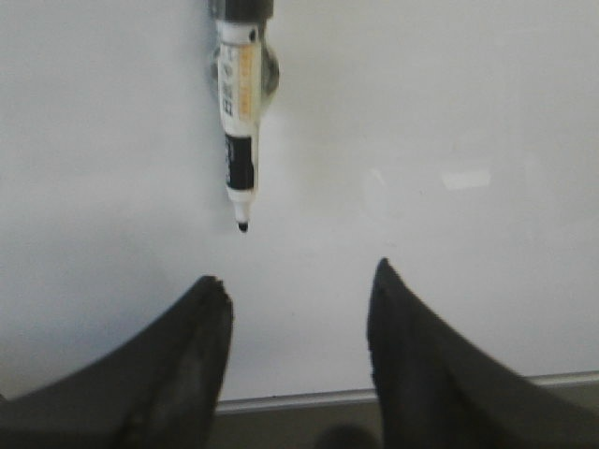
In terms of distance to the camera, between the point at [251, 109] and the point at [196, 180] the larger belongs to the point at [196, 180].
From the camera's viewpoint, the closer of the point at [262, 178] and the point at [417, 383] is the point at [417, 383].
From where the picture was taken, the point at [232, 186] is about 20.2cm away.
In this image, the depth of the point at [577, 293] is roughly 29.4cm.
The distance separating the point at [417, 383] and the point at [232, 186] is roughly 13.4cm.
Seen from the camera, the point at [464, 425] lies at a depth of 6.7cm.
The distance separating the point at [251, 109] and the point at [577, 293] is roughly 24.4cm.
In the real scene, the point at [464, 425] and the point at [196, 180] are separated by 18.4cm, point to point.
